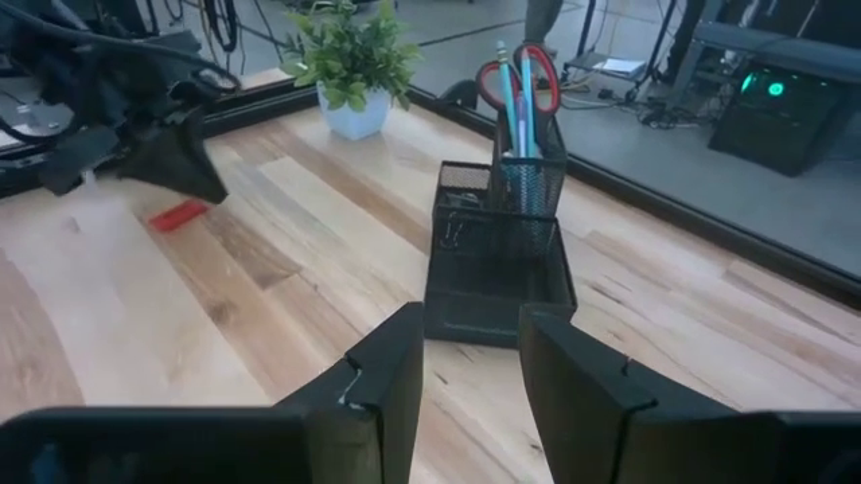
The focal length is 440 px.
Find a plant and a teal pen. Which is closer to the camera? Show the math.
Plant: at (354, 58), depth ≈ 49.2 cm
Teal pen: at (513, 118), depth ≈ 39.8 cm
Compare the depths: 39.8 < 49.2
Closer to the camera: teal pen
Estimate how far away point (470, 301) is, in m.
0.308
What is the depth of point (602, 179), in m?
0.500
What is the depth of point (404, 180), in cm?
49.9
